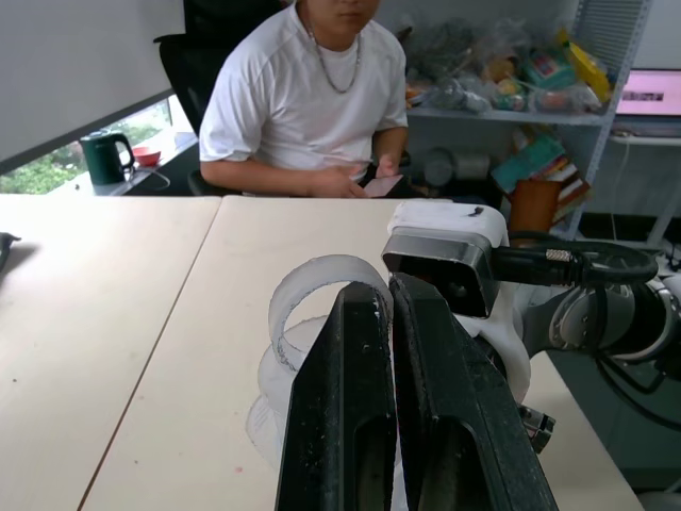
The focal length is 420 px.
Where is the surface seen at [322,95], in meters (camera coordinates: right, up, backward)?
(-0.044, 0.372, -0.973)

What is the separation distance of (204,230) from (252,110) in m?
0.407

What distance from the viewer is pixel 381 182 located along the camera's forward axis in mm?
1014

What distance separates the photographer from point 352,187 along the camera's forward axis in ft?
3.159

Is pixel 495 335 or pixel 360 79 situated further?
pixel 360 79

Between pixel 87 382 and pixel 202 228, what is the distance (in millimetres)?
303

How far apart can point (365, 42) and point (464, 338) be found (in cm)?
107.4

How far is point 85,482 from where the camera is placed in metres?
0.299

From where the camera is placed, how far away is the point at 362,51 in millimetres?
1004

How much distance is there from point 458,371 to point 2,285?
1.972 ft

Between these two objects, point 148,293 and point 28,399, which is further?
point 148,293

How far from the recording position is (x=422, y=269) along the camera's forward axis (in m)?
0.172

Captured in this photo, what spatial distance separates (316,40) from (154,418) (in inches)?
33.69

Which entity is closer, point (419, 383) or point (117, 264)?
point (419, 383)

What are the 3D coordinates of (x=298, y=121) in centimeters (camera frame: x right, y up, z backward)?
(-10.1, 31.0, -97.2)

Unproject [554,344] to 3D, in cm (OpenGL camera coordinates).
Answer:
(13.6, -5.7, -26.8)

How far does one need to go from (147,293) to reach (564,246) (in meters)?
0.457

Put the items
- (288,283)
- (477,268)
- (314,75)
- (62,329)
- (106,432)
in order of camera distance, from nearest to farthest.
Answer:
1. (288,283)
2. (477,268)
3. (106,432)
4. (62,329)
5. (314,75)

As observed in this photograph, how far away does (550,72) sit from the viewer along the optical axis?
1447mm

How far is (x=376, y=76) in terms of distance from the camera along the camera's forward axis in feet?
3.397

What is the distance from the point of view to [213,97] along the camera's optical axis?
0.929 m

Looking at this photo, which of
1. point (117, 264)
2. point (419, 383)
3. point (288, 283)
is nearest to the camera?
point (419, 383)

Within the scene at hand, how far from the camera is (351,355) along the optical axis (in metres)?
0.068
